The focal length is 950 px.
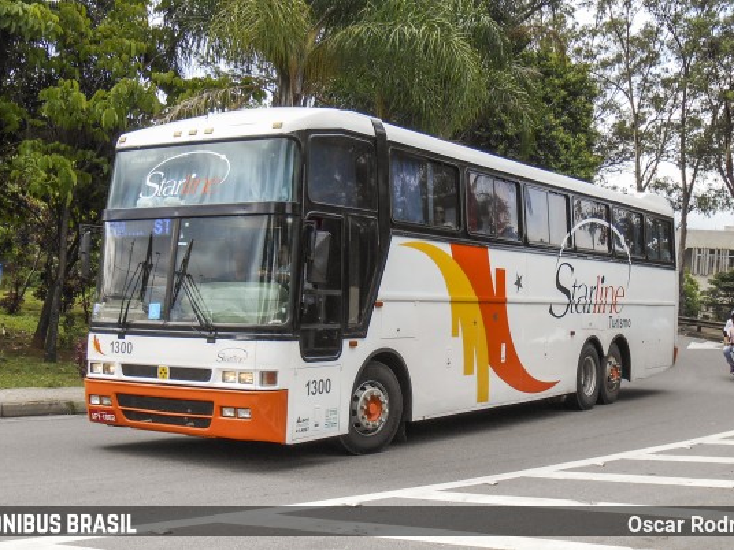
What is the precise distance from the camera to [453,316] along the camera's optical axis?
11438 mm

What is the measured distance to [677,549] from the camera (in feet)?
20.4

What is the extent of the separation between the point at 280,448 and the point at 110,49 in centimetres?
1005

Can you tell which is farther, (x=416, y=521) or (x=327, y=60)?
(x=327, y=60)

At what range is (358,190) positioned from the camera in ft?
32.1

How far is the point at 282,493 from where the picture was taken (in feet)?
26.0

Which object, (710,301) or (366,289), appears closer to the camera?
(366,289)

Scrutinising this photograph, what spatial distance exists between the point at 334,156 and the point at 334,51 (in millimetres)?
8220

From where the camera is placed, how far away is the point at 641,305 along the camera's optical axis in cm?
1722

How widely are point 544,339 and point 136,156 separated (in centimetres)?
671

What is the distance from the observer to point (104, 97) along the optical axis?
54.6 ft

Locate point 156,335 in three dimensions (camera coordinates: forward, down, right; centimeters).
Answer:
(914, 59, -203)

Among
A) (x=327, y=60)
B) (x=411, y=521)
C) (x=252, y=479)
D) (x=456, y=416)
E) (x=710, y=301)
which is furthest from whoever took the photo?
(x=710, y=301)

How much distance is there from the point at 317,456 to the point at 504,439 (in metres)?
2.96

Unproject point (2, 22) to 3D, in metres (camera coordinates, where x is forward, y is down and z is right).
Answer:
(14.91, -3.97, -5.74)

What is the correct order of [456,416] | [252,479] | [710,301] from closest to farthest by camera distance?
[252,479] < [456,416] < [710,301]

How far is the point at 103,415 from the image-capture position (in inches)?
374

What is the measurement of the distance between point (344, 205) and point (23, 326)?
18.4m

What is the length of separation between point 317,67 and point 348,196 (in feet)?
27.8

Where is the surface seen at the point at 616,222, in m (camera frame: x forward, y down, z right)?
(16.17, -0.90, 4.26)

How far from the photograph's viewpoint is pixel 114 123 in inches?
643

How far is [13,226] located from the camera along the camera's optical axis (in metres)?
22.9

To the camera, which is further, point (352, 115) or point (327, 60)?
point (327, 60)
